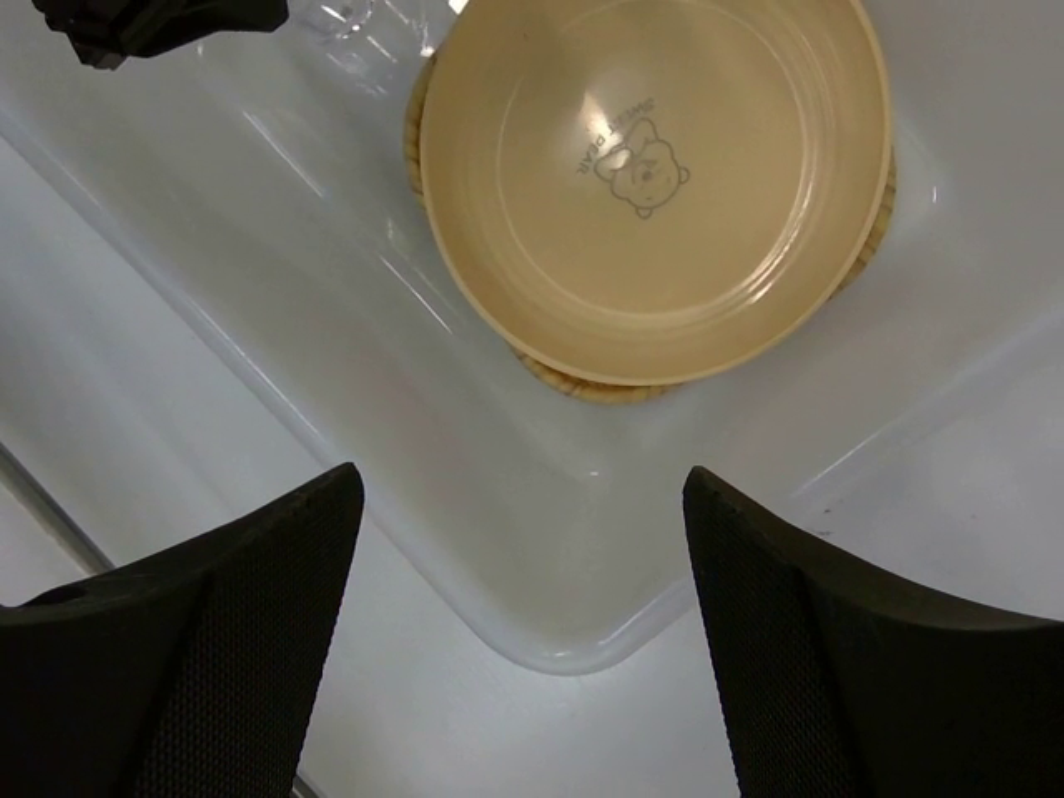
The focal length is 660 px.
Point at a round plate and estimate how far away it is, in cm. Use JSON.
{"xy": [655, 173], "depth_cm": 30.0}
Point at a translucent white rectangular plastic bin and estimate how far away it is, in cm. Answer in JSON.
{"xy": [235, 162], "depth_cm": 32.8}
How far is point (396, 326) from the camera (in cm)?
34.4
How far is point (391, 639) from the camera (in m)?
0.427
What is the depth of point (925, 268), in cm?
28.8
